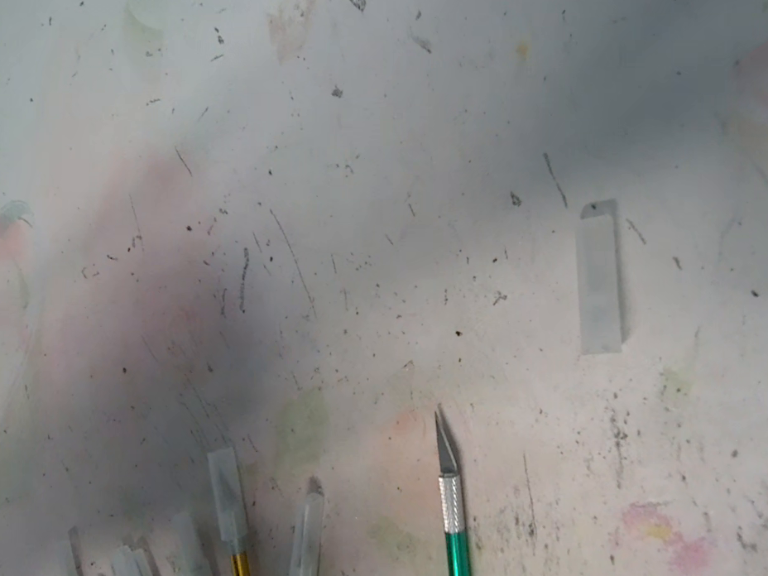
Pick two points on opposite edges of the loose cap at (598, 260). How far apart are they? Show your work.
Physical span ≈ 4.7 cm
Endpoints: (596, 202), (603, 353)
Apparent span = √((603 − 596)² + (353 − 202)²) = 151 px
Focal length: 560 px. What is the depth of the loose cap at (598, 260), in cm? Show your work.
Depth = focal length × physical span ÷ apparent span = 560 × 4.7 ÷ 151 = 17.4 cm
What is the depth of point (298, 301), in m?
0.252
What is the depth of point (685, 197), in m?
0.171
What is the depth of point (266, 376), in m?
0.267
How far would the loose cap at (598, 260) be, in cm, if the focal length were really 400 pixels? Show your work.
Depth = focal length × physical span ÷ apparent span = 400 × 4.7 ÷ 151 = 12.5 cm
